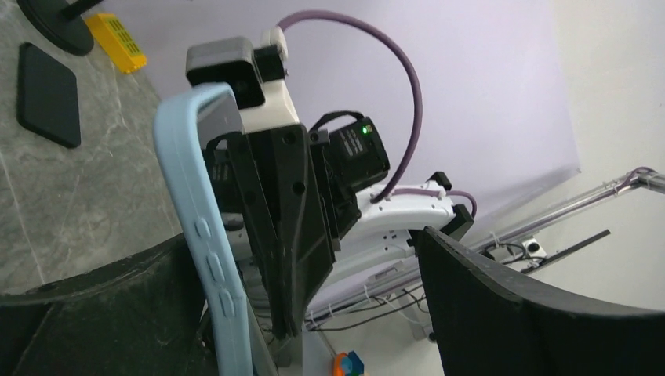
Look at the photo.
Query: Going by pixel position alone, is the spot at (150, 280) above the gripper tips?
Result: no
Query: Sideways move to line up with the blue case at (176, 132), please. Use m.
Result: left by 0.038 m
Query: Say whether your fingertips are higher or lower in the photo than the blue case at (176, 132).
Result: lower
